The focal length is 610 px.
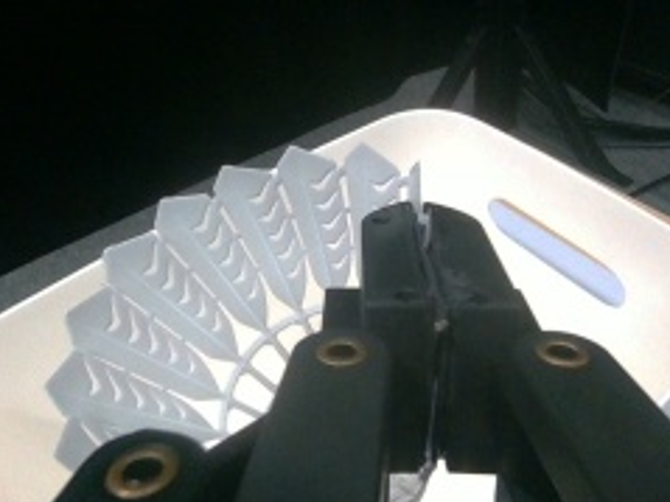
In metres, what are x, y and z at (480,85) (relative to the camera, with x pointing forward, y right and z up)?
(1.484, 0.362, 0.411)

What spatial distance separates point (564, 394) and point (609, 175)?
1444 millimetres

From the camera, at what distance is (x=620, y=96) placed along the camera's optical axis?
151.6 cm

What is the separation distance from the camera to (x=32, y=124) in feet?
3.578

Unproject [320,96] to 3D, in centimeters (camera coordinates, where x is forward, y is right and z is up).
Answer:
(139.5, -3.1, 35.7)

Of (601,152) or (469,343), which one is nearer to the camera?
(469,343)

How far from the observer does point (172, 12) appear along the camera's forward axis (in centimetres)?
110.6

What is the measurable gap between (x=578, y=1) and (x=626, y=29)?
0.118 m

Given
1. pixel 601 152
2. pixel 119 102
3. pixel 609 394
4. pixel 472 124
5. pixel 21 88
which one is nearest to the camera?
pixel 609 394

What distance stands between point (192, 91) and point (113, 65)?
16.4 centimetres

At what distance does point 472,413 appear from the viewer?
79 millimetres

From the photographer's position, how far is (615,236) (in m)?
0.256

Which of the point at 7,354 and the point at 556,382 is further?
the point at 7,354

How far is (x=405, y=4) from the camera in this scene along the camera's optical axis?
4.454ft

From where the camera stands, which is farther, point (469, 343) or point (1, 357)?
point (1, 357)

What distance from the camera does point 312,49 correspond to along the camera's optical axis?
130.8 cm

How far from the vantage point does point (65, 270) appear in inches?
52.15

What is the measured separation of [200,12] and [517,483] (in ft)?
3.925

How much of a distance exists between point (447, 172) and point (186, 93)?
99.7 centimetres

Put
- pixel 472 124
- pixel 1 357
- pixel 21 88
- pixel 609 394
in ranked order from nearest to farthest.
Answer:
1. pixel 609 394
2. pixel 1 357
3. pixel 472 124
4. pixel 21 88

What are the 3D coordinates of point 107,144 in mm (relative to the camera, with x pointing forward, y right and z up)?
(1189, -440, 208)

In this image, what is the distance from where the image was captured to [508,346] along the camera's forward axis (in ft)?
0.255
